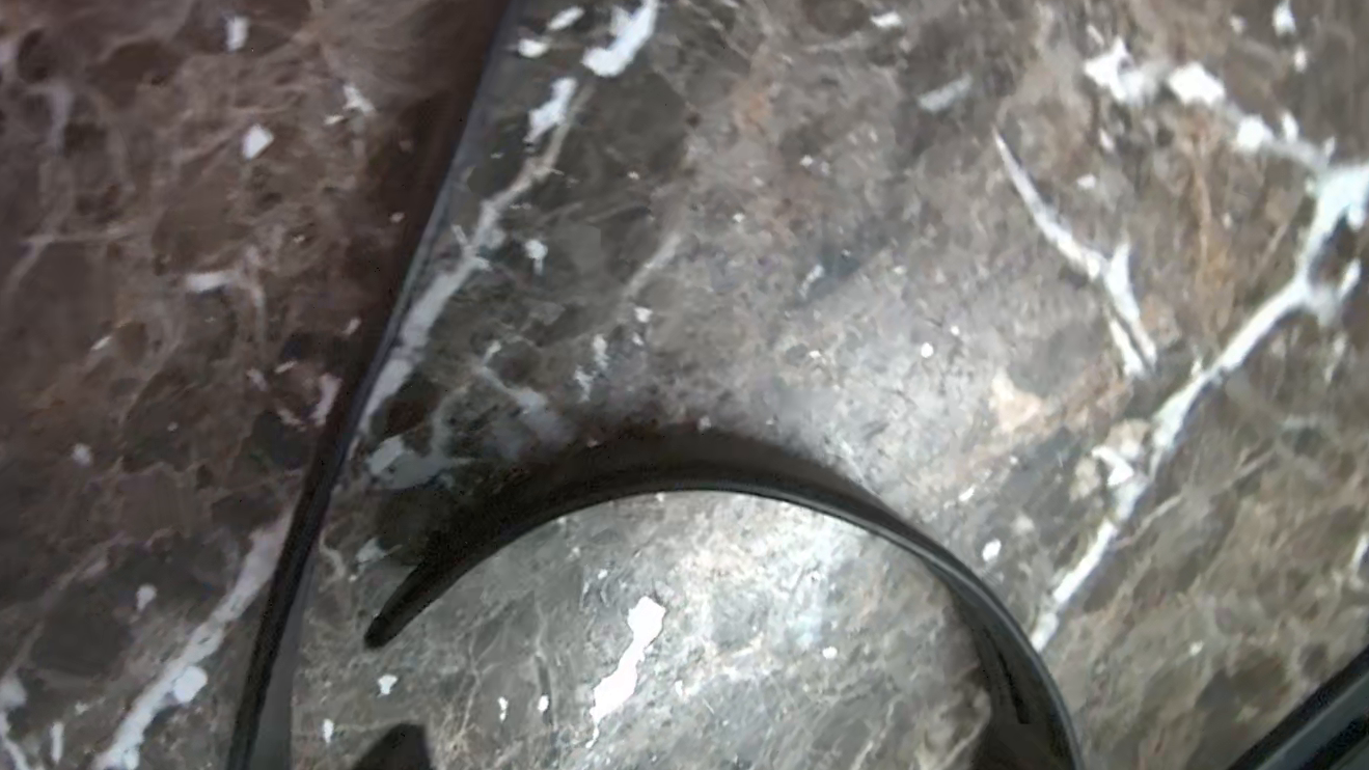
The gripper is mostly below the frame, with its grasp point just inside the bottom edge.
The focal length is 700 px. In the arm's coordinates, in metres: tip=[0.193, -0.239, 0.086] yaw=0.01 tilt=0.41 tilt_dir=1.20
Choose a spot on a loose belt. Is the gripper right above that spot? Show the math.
Loose belt: pixel (258, 730)
Spot straight below the gripper: (652, 565)
Gap right in the picture ≈ -0.087 m
Gap up in the picture ≈ -0.029 m
Picture right, in the arm's axes = (cos(yaw), sin(yaw)) = (cos(0.01), sin(0.01)) = (1.000, 0.010)
Picture up, in the arm's axes = (-sin(yaw), cos(yaw)) = (-0.010, 1.000)
Move = gap right * picture right + gap up * picture up = -0.087 * (1.000, 0.010) + (-0.029) * (-0.010, 1.000) = (-0.087, -0.030) m
New position = tip + move = (0.193, -0.239) + (-0.087, -0.030) = (0.106, -0.269) m
Length of the move = sqrt((-0.087)^2 + (-0.030)^2) = 0.092 m
Lined up (within 0.02 m)? 0.092 >= 0.02, so no
